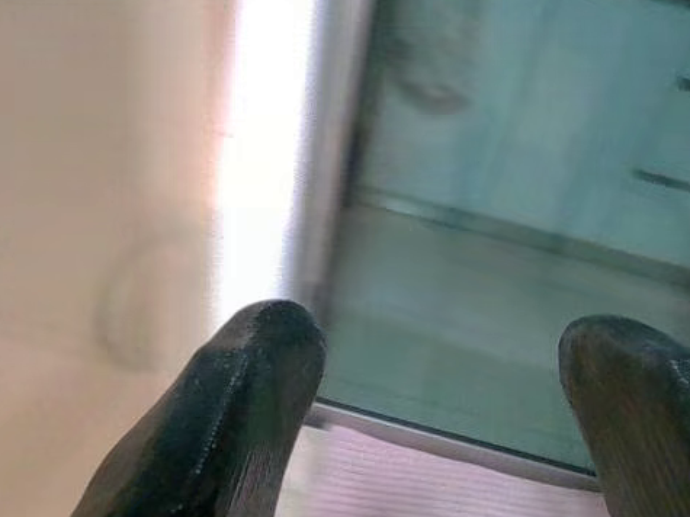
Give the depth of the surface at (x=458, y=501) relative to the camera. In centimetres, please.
87.1 cm

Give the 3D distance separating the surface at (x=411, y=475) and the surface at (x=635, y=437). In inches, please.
34.9 in

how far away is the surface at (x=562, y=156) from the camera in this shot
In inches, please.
32.2 in

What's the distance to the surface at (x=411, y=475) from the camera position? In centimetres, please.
89.9 cm

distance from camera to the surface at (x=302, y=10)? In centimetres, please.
48.7 cm

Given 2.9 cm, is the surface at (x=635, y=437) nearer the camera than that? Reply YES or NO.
NO

